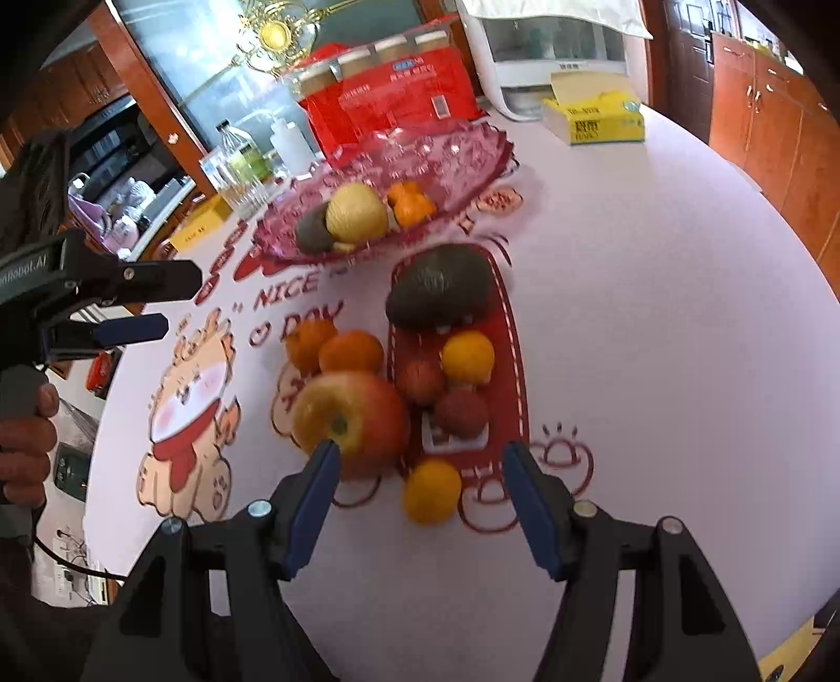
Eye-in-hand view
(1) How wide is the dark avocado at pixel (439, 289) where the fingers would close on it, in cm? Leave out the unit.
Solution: 7
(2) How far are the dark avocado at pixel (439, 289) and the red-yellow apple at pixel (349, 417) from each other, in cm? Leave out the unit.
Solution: 10
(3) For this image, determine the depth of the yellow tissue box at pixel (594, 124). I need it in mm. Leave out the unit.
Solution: 293
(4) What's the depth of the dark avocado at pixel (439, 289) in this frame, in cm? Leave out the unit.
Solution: 20
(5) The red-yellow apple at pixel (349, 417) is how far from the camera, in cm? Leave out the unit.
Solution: 16
